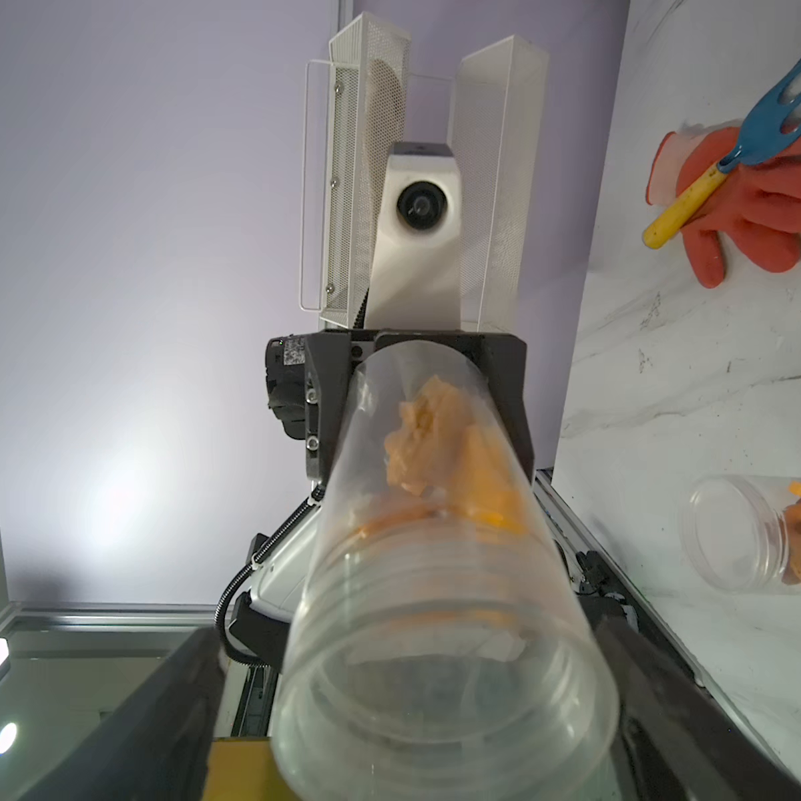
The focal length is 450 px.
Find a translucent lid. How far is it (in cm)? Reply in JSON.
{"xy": [729, 526], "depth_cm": 26.4}
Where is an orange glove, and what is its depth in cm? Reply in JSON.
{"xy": [765, 204], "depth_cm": 36.5}
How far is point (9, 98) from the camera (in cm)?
60.6
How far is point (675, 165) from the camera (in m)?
0.48
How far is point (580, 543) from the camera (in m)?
0.66
